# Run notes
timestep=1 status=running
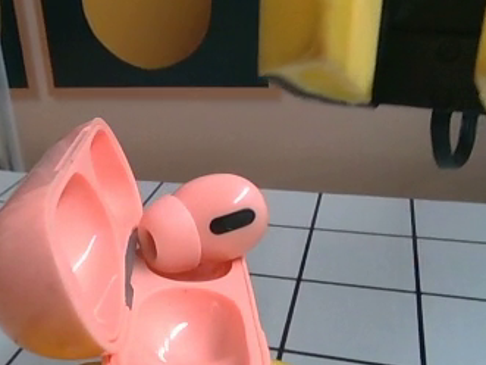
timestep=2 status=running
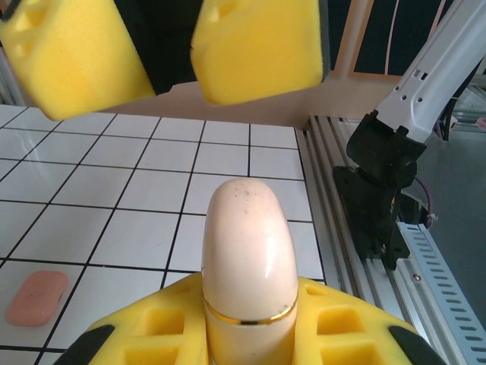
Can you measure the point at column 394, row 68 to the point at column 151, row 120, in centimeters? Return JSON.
{"answer_cm": 54.8}
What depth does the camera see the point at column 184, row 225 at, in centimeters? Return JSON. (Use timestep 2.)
{"answer_cm": 43.4}
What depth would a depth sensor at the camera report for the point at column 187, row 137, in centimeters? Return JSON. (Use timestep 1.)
{"answer_cm": 78.9}
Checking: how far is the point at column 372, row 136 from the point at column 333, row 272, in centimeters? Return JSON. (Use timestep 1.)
{"answer_cm": 24.7}
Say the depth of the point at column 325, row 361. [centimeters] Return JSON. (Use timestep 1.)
{"answer_cm": 43.6}
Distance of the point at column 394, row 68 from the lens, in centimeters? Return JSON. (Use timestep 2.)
{"answer_cm": 65.5}
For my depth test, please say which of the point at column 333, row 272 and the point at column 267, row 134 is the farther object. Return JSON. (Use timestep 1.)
{"answer": "point at column 267, row 134"}
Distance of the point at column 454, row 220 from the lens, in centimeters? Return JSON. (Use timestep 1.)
{"answer_cm": 63.8}
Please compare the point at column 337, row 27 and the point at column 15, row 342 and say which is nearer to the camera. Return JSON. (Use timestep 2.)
{"answer": "point at column 15, row 342"}
